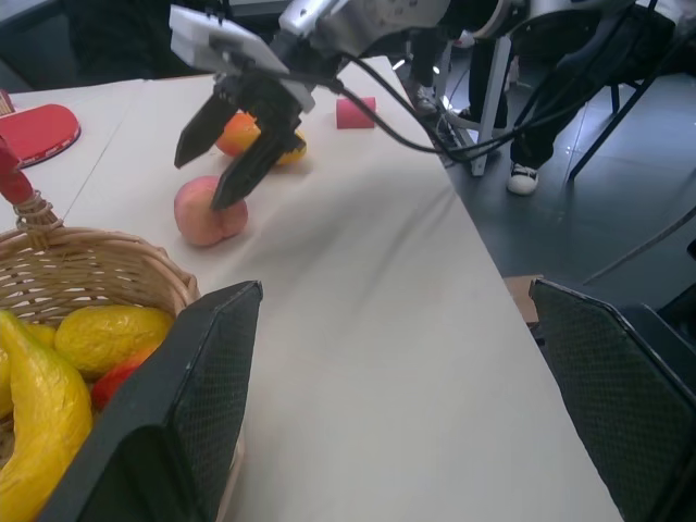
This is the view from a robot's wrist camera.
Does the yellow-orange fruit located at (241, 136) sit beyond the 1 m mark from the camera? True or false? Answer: false
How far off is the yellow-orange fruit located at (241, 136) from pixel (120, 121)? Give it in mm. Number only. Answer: 280
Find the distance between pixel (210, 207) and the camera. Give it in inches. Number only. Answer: 13.5
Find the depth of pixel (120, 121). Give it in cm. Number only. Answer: 59.3
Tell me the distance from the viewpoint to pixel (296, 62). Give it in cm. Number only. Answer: 30.2
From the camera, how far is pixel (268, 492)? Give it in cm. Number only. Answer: 23.3
